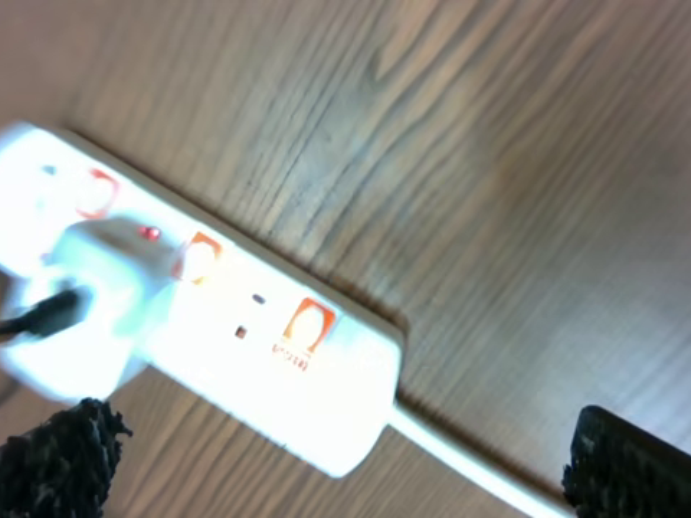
nearer to lens (the point at (321, 478) / the point at (20, 242)) ... the point at (20, 242)
closer to camera (the point at (49, 498) vs the point at (174, 161)) ... the point at (49, 498)
camera range to the point at (351, 430) ... 19.2 cm
the point at (79, 308)/the point at (582, 300) closer to camera ... the point at (79, 308)
